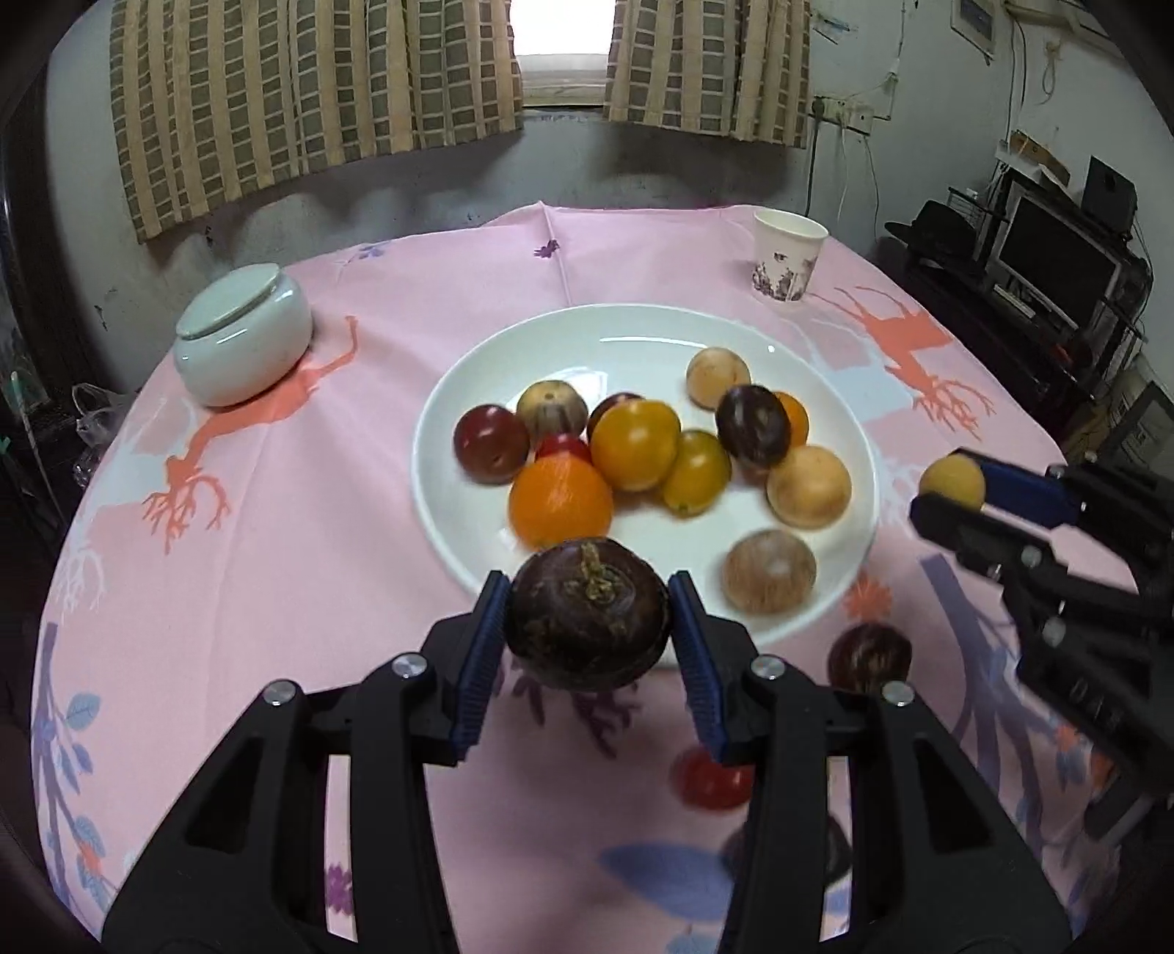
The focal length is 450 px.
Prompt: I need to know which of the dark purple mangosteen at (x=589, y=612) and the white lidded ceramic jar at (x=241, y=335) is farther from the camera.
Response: The white lidded ceramic jar.

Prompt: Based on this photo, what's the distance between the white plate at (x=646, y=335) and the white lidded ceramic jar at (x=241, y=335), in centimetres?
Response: 30.9cm.

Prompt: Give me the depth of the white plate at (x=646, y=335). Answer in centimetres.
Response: 31.0cm.

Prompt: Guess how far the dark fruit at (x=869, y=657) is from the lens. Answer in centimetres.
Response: 15.8cm.

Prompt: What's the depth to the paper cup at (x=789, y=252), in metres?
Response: 0.333m.

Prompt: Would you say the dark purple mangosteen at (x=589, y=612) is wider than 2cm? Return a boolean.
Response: True

